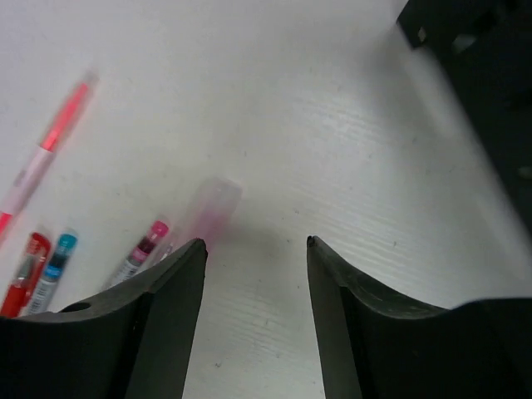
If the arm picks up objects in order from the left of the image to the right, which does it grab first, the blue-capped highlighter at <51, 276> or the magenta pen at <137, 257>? the blue-capped highlighter
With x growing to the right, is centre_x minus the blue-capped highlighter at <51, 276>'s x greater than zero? yes
